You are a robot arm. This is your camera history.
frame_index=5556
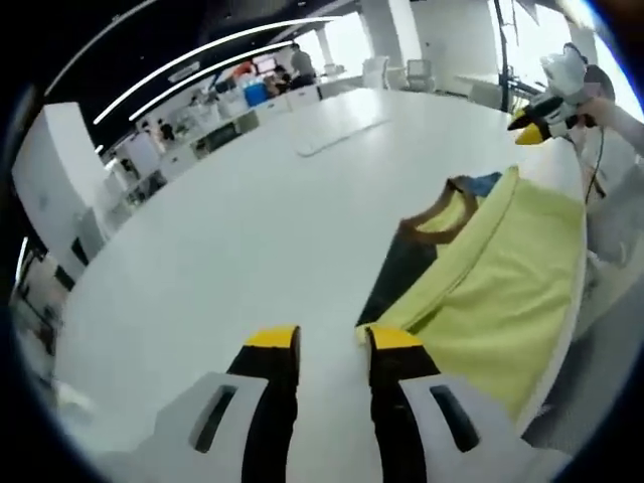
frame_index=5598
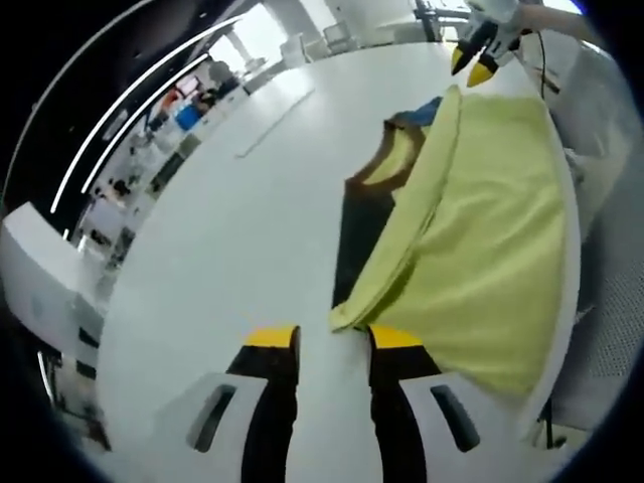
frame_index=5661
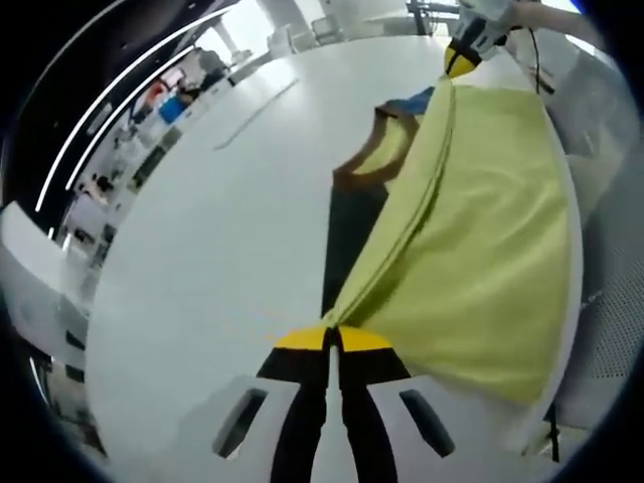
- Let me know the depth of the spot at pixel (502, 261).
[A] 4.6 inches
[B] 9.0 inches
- A
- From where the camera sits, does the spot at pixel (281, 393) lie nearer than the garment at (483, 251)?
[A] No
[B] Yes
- B
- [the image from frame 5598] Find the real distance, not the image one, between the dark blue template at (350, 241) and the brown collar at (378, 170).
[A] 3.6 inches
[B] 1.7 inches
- A
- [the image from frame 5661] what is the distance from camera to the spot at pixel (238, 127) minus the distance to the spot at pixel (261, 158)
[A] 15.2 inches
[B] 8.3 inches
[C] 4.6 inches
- C
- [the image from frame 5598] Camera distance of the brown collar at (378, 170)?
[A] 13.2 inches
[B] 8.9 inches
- B
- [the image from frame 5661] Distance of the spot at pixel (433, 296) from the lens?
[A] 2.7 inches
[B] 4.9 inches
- B
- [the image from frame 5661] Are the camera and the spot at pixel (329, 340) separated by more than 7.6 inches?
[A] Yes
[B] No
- B
